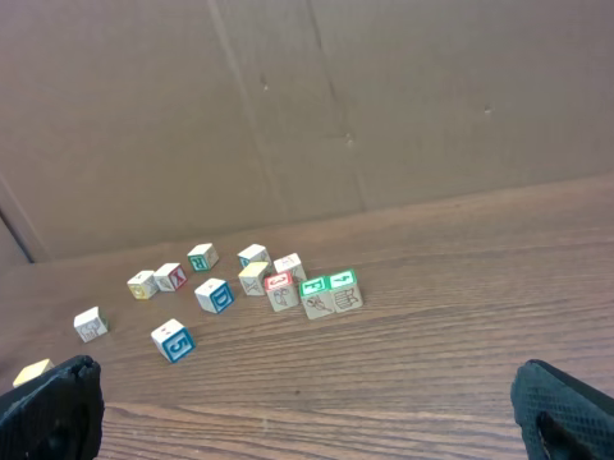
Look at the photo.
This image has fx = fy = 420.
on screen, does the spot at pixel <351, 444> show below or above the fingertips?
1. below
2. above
1.
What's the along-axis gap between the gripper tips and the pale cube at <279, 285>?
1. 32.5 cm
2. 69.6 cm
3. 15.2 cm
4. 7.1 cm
1.
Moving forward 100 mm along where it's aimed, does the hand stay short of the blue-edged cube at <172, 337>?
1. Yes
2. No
1.
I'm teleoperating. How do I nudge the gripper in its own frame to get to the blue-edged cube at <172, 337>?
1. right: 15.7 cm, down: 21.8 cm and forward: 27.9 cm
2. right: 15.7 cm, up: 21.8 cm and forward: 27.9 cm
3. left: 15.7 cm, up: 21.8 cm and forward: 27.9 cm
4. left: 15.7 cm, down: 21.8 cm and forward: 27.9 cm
4.
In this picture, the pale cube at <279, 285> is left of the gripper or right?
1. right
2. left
2.
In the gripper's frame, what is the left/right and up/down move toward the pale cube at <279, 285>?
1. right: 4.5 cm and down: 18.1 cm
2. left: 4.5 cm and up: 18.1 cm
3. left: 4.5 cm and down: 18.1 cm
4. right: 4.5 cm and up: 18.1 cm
3.
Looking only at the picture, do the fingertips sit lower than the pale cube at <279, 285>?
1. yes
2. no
1.
